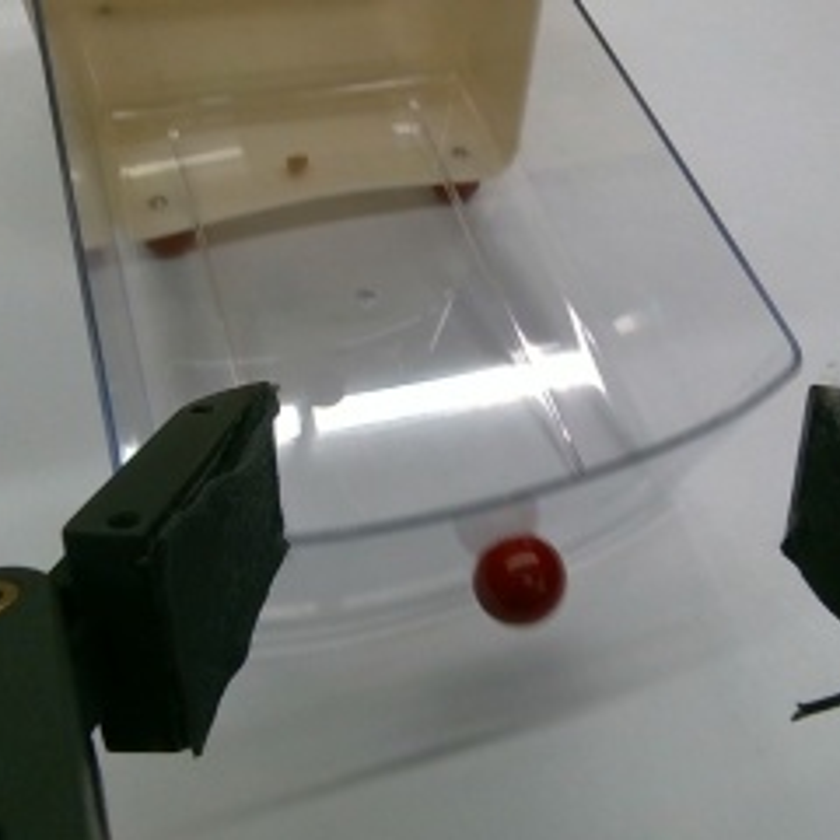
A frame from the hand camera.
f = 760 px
(1) What's the distance to the empty drawer at pixel column 421, row 330 from the camera position? A rough figure will do.
Solution: Depth: 22 centimeters.
(2) From the camera, how far is the red knob at pixel column 519, row 579? A rough figure will do.
Solution: Roughly 14 centimeters from the viewpoint.
